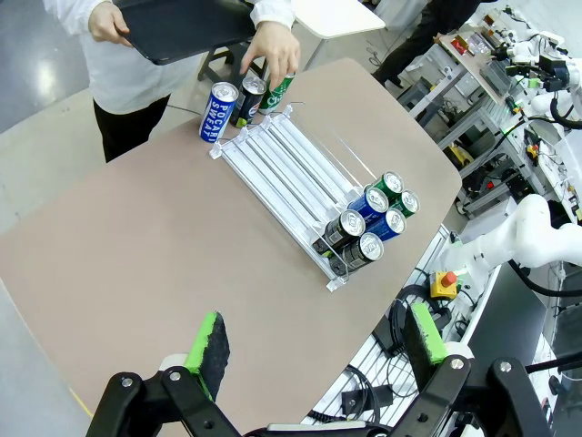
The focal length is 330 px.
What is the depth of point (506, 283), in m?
1.038
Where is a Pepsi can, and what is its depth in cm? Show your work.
Pixel: (391, 225)
Opposite edges: (381, 218), (395, 235)
Span in pixels = √((395 − 381)² + (235 − 218)²) = 22 px
True span ≈ 4.2 cm
Depth = focal length × true span / span in pixels = 330 × 4.2 / 22 = 63.0 cm
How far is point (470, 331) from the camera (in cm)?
89.9
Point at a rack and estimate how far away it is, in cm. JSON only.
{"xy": [297, 181], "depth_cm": 71.8}
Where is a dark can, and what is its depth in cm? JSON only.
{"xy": [253, 86], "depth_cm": 63.1}
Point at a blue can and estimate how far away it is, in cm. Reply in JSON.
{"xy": [223, 97], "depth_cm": 57.1}
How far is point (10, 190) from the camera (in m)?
1.174
